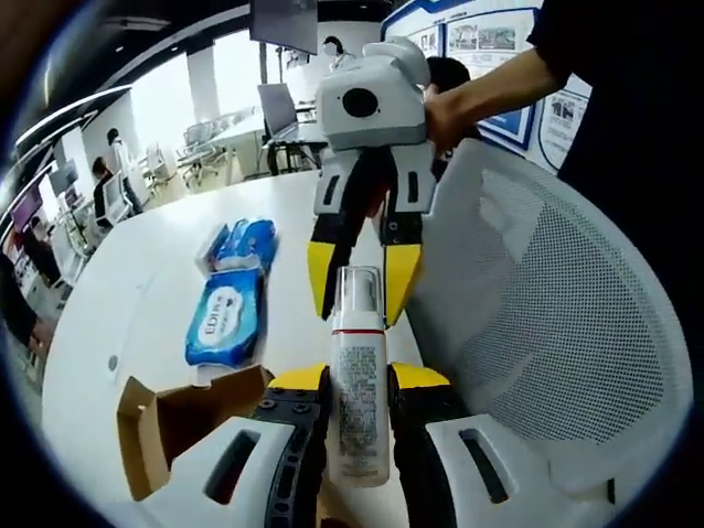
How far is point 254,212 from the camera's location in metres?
0.591

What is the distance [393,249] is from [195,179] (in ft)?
14.171

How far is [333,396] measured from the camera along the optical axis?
93 mm

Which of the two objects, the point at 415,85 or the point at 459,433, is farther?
the point at 415,85

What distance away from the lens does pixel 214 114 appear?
327.6 centimetres

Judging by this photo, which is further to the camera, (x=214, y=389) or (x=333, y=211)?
(x=214, y=389)

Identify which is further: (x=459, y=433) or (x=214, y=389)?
(x=214, y=389)

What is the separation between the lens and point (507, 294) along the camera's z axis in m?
0.224

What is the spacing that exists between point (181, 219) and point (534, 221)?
0.873 metres

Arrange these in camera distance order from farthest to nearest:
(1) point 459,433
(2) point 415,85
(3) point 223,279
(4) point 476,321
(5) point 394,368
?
1. (3) point 223,279
2. (4) point 476,321
3. (2) point 415,85
4. (5) point 394,368
5. (1) point 459,433

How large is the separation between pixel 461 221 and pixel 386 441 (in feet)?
0.933

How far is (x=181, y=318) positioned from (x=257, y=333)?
0.181 metres

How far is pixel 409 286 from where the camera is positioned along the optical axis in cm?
12.9

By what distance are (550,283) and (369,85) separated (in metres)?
0.244

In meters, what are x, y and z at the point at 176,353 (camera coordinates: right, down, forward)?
(-0.302, 0.152, 0.291)

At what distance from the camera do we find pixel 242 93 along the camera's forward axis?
3.182m

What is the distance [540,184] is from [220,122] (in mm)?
4755

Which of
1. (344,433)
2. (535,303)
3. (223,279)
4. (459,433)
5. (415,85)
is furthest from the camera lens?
(223,279)

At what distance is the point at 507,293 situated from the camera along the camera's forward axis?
22.4 centimetres

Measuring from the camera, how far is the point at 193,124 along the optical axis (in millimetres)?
3178

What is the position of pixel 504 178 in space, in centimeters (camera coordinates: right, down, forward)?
(18.7, -10.6, 22.6)

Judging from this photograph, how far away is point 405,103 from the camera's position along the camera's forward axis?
0.123 metres

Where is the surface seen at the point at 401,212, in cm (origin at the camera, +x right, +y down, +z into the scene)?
(3.1, -3.3, 14.1)
